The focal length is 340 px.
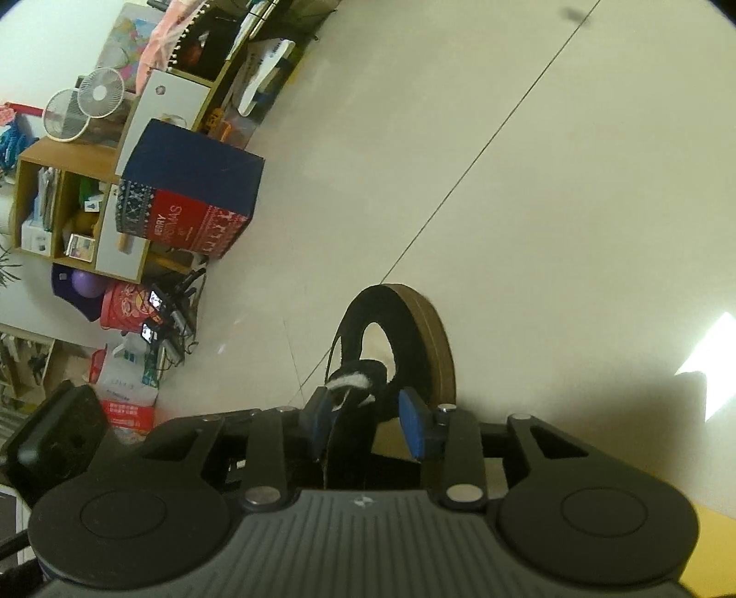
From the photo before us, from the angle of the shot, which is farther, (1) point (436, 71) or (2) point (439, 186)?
(1) point (436, 71)

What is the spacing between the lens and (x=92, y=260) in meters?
0.972

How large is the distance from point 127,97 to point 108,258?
598mm

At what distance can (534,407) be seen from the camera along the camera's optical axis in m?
0.167

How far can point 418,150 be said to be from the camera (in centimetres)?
29.4

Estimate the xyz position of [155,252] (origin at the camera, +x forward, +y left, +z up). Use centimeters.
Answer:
(111.7, 79.2, 22.6)

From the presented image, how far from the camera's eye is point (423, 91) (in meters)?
0.307

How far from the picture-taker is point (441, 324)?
0.232 metres

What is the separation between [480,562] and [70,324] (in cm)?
200.8

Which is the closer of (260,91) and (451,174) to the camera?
(451,174)

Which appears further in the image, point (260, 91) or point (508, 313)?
point (260, 91)

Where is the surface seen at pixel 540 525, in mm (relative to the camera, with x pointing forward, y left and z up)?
(44, -30, -36)

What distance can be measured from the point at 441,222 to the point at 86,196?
123.7 centimetres

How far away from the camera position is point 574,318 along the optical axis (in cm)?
15.9

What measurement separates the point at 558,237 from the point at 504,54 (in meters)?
0.197

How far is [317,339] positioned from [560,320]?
0.249m

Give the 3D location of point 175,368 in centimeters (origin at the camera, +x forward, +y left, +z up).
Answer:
(112.1, 69.4, -20.9)

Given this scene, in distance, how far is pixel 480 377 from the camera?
20.0cm

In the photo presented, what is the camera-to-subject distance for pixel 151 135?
54.9cm

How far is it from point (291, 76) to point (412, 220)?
85.3 centimetres

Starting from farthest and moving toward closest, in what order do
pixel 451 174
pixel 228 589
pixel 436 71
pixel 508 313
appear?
pixel 436 71
pixel 451 174
pixel 508 313
pixel 228 589

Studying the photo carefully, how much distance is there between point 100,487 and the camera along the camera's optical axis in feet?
0.150

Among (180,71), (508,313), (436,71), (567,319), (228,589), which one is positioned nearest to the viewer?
(228,589)
